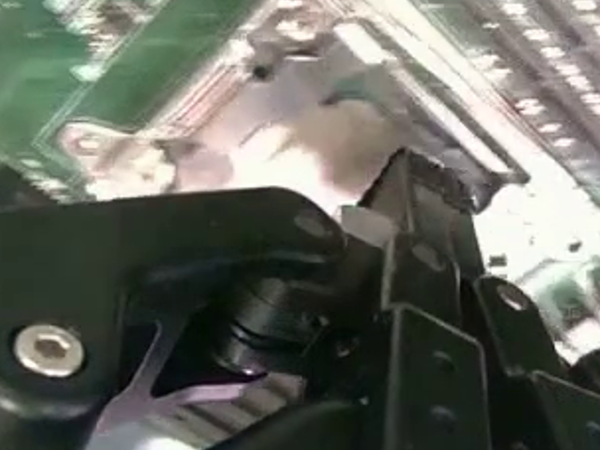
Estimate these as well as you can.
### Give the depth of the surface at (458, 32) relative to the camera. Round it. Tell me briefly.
Roughly 15 cm.

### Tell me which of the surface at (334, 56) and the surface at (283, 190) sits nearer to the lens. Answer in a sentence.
I'd say the surface at (283, 190).

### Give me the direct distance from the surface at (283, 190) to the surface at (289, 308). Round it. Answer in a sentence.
I'd say 2 cm.

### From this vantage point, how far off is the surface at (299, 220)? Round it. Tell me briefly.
12 cm, roughly.

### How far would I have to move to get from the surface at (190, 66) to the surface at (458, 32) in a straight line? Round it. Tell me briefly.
Around 5 cm, point to point.

